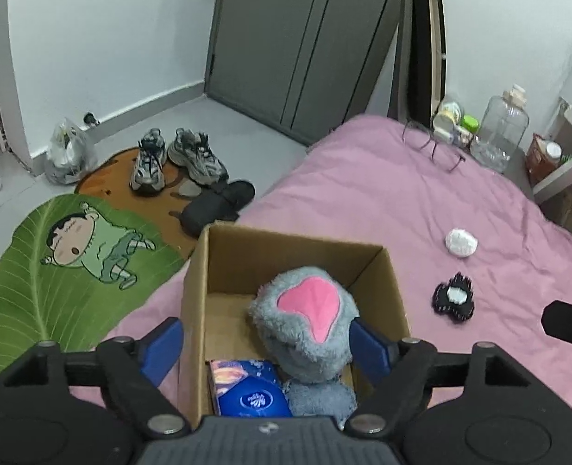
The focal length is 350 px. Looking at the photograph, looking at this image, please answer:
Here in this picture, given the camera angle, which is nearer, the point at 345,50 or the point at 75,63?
the point at 75,63

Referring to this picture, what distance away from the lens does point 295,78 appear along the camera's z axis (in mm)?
1326

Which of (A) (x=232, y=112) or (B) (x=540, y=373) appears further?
(A) (x=232, y=112)

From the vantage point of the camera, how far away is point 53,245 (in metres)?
0.810

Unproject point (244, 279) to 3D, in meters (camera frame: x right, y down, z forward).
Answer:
(-0.037, 0.042, 0.304)

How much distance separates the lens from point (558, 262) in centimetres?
50.5

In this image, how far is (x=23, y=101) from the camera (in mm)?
794

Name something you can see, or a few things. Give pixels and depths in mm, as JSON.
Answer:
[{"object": "pink bed", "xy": [410, 209], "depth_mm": 495}]

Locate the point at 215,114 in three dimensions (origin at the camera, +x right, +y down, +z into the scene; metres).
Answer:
(-0.318, -0.543, 1.494)

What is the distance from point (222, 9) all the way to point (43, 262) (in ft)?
4.121

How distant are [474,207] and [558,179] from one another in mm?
400

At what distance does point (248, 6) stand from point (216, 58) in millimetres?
319

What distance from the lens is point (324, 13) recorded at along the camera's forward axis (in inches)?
43.35

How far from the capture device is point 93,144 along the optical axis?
3.723ft

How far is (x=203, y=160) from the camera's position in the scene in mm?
1087

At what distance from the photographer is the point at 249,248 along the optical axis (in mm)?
273

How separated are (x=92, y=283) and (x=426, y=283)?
0.766m
